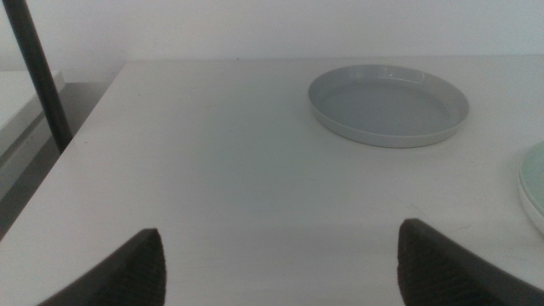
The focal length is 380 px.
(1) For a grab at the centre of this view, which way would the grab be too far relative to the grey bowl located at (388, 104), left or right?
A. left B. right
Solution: A
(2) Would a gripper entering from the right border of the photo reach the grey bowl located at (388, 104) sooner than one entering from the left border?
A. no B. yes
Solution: B
